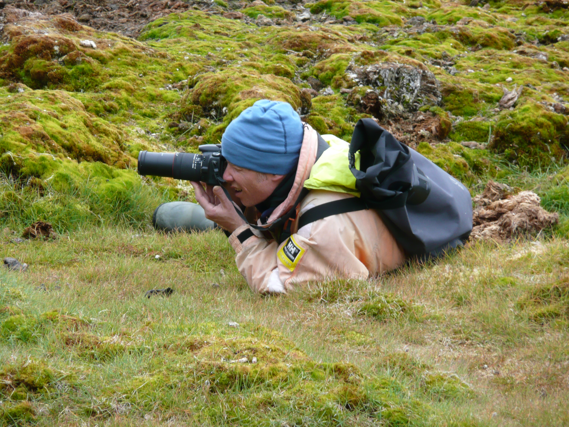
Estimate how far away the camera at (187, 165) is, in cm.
1252.0
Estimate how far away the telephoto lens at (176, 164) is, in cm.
1252.0
